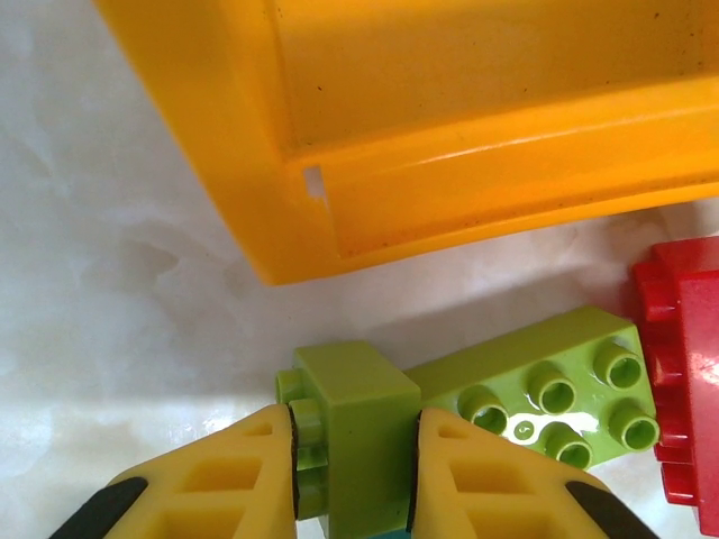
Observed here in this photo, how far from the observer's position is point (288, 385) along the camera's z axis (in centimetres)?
10.2

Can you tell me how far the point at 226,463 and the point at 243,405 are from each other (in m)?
0.047

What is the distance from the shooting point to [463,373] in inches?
4.26

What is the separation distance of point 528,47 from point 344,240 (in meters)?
0.071

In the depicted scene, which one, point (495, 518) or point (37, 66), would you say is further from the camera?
point (37, 66)

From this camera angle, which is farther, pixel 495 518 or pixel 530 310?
pixel 530 310

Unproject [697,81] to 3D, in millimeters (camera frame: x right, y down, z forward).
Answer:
(53, -29, 67)

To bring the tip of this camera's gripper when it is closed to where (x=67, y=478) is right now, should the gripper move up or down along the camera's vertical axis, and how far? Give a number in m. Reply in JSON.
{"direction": "down", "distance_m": 0.021}

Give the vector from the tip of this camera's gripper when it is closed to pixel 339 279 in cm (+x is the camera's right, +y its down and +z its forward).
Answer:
(-0.4, -3.3, 1.9)

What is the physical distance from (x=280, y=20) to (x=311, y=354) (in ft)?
0.253

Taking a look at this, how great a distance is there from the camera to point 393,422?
3.33 inches

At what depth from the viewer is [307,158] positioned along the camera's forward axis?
6.4 centimetres

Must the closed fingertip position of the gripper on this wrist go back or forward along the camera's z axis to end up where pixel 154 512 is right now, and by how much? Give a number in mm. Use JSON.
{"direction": "back", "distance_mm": 38}

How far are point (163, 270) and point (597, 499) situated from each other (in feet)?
0.327

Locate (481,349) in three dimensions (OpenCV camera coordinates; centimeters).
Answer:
(3.4, 2.0, 11.5)

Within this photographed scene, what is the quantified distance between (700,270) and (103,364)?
0.461 ft

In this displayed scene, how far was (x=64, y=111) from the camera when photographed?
3.99 inches

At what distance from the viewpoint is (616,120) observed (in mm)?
68

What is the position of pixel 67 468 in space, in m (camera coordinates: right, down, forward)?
(-0.076, 0.052, 0.117)

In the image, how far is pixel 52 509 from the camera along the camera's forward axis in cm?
11.9

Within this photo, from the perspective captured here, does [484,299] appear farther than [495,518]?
Yes

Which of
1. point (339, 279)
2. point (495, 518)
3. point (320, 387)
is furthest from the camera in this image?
point (339, 279)

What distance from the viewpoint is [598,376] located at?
10.3cm

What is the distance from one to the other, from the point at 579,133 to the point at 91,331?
0.116 m

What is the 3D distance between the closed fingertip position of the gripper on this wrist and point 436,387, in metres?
0.024

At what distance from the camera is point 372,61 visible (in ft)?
0.334

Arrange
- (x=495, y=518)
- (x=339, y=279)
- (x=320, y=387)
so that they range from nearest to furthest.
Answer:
(x=495, y=518) < (x=320, y=387) < (x=339, y=279)
